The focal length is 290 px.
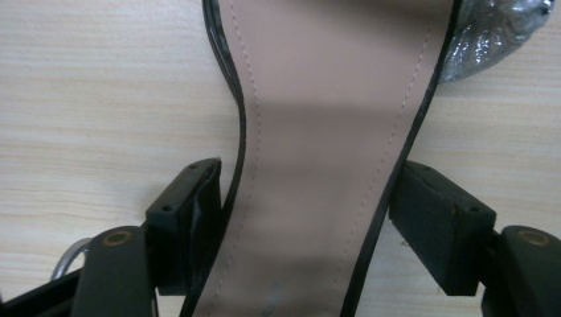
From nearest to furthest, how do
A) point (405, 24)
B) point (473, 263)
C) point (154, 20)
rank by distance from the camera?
point (473, 263) → point (405, 24) → point (154, 20)

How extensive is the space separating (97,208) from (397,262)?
0.464ft

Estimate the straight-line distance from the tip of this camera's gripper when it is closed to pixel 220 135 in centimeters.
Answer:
3.9

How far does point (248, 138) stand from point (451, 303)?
0.12m

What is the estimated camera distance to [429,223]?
0.08 meters

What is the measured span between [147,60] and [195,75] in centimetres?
2.0

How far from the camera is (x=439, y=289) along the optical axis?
0.13 meters

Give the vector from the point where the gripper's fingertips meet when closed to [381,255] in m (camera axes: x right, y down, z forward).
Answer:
(0.037, 0.038, 0.018)

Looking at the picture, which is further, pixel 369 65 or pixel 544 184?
pixel 544 184

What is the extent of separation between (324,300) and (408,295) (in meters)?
0.06

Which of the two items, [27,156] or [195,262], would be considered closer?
[195,262]

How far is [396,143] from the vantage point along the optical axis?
0.10 meters

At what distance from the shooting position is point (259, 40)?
0.312 feet

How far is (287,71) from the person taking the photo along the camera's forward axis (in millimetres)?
96

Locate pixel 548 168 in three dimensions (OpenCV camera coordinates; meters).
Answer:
(0.110, 0.004, 0.117)

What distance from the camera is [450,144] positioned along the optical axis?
11.7cm

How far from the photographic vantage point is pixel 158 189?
130 mm

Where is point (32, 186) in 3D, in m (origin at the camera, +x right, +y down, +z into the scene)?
(-0.116, 0.013, 0.133)

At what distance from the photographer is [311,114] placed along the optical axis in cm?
9.6

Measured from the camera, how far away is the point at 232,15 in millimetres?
95

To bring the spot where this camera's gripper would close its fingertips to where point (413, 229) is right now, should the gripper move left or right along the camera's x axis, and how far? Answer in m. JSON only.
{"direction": "right", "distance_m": 0.030}

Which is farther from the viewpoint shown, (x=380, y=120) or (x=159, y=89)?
(x=159, y=89)

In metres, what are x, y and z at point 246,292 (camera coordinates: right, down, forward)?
(-0.011, 0.046, 0.099)

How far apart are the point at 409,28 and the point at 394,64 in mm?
12

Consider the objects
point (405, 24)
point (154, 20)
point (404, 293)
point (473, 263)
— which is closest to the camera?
point (473, 263)

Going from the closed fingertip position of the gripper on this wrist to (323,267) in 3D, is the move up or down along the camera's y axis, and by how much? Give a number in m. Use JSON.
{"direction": "down", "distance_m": 0.031}
